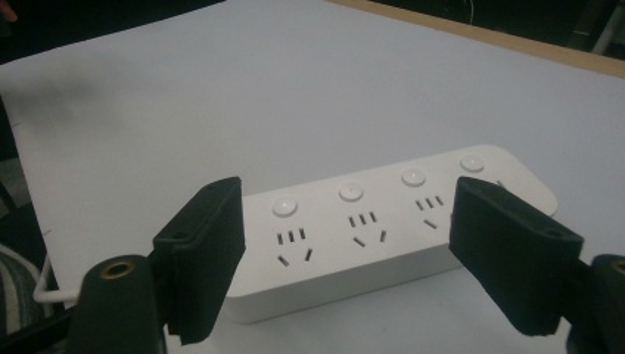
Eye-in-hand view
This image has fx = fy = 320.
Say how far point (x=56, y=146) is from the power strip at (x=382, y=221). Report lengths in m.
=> about 0.316 m
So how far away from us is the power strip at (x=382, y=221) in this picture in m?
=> about 0.183 m
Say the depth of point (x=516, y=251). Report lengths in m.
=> about 0.073 m
